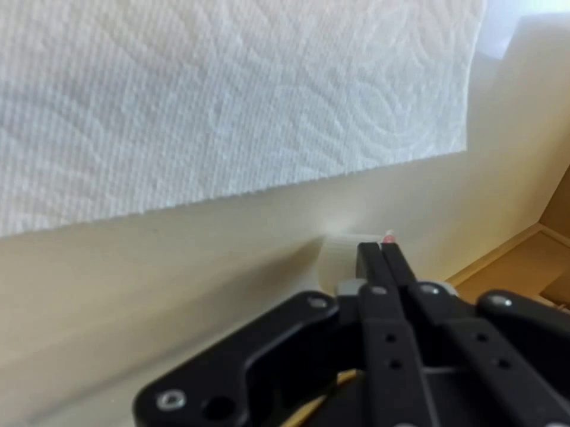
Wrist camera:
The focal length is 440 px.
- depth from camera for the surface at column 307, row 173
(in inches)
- Roughly 6.3 in from the viewpoint.
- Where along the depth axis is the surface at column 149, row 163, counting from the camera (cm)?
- 11.9 cm or so.
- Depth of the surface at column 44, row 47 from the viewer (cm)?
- Roughly 9.0 cm from the viewpoint.
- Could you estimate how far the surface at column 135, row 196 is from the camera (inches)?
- 4.8 in.
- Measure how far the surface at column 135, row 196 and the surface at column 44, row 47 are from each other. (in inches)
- Roughly 1.7 in in a straight line.
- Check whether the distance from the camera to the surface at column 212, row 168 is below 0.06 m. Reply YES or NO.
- NO
